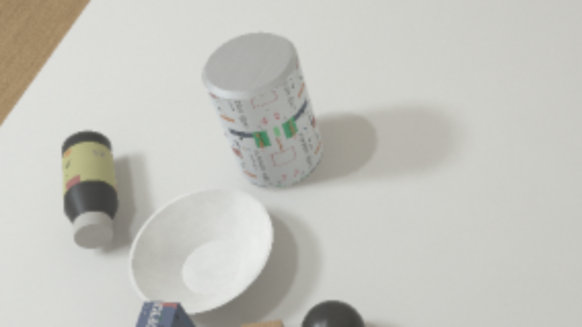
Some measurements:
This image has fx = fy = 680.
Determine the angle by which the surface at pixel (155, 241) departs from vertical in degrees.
About 45 deg.

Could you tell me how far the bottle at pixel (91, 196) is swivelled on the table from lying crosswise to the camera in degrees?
About 74 deg.

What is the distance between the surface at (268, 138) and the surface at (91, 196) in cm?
About 15.3cm.

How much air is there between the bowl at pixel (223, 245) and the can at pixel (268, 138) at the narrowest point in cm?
About 2.5cm.

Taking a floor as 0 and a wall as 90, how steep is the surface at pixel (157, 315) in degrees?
About 0 deg.

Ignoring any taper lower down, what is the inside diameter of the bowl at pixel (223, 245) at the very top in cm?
About 10.4cm.

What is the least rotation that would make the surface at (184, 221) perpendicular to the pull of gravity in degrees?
About 44 deg.

